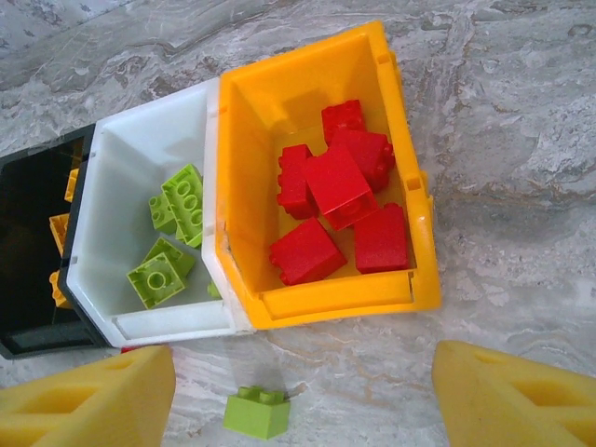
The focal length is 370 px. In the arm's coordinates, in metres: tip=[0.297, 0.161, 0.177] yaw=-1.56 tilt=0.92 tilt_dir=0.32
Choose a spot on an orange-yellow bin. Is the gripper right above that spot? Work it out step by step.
Orange-yellow bin: at (307, 300)
Going straight down, the gripper lands at: (398, 373)
Error right in the image ≈ -0.043 m
Error up in the image ≈ 0.042 m
Image right, in the arm's axes = (cos(yaw), sin(yaw)) = (cos(-1.56), sin(-1.56)) = (0.011, -1.000)
Image up, in the arm's axes = (-sin(yaw), cos(yaw)) = (1.000, 0.011)
Move = error right * image right + error up * image up = -0.043 * (0.011, -1.000) + 0.042 * (1.000, 0.011) = (0.042, 0.043) m
New position = tip + move = (0.297, 0.161) + (0.042, 0.043) = (0.339, 0.204) m
Length of the move = sqrt(0.042^2 + 0.043^2) = 0.060 m
Lined up (within 0.02 m)? 0.060 >= 0.02, so no
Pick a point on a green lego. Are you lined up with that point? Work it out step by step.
Green lego: at (257, 413)
Going straight down, the gripper lands at: (398, 373)
Error right in the image ≈ -0.083 m
Error up in the image ≈ -0.021 m
Image right, in the arm's axes = (cos(yaw), sin(yaw)) = (cos(-1.56), sin(-1.56)) = (0.011, -1.000)
Image up, in the arm's axes = (-sin(yaw), cos(yaw)) = (1.000, 0.011)
Move = error right * image right + error up * image up = -0.083 * (0.011, -1.000) + (-0.021) * (1.000, 0.011) = (-0.022, 0.083) m
New position = tip + move = (0.297, 0.161) + (-0.022, 0.083) = (0.275, 0.244) m
Length of the move = sqrt((-0.022)^2 + 0.083^2) = 0.086 m
Lined up (within 0.02 m)? 0.086 >= 0.02, so no
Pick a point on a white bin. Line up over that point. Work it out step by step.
White bin: at (140, 154)
Going straight down, the gripper lands at: (398, 373)
Error right in the image ≈ -0.202 m
Error up in the image ≈ 0.192 m
Image right, in the arm's axes = (cos(yaw), sin(yaw)) = (cos(-1.56), sin(-1.56)) = (0.011, -1.000)
Image up, in the arm's axes = (-sin(yaw), cos(yaw)) = (1.000, 0.011)
Move = error right * image right + error up * image up = -0.202 * (0.011, -1.000) + 0.192 * (1.000, 0.011) = (0.190, 0.204) m
New position = tip + move = (0.297, 0.161) + (0.190, 0.204) = (0.487, 0.365) m
Length of the move = sqrt(0.190^2 + 0.204^2) = 0.279 m
Already lined up (within 0.02 m)? 0.279 >= 0.02, so no
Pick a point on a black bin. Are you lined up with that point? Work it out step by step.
Black bin: at (33, 200)
Going straight down, the gripper lands at: (398, 373)
Error right in the image ≈ -0.325 m
Error up in the image ≈ 0.166 m
Image right, in the arm's axes = (cos(yaw), sin(yaw)) = (cos(-1.56), sin(-1.56)) = (0.011, -1.000)
Image up, in the arm's axes = (-sin(yaw), cos(yaw)) = (1.000, 0.011)
Move = error right * image right + error up * image up = -0.325 * (0.011, -1.000) + 0.166 * (1.000, 0.011) = (0.162, 0.327) m
New position = tip + move = (0.297, 0.161) + (0.162, 0.327) = (0.459, 0.488) m
Length of the move = sqrt(0.162^2 + 0.327^2) = 0.365 m
Lined up (within 0.02 m)? 0.365 >= 0.02, so no
